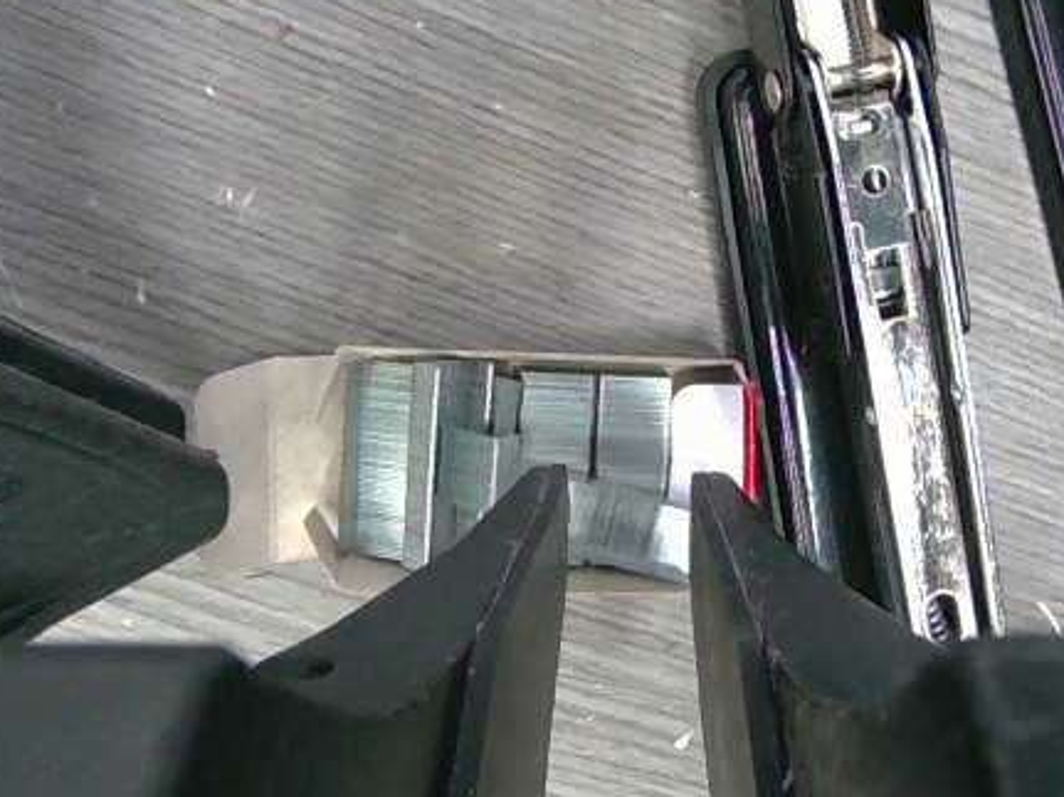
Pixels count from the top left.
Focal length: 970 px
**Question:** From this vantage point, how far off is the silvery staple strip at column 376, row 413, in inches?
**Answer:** 6.4 inches

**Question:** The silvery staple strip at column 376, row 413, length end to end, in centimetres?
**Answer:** 3.2 centimetres

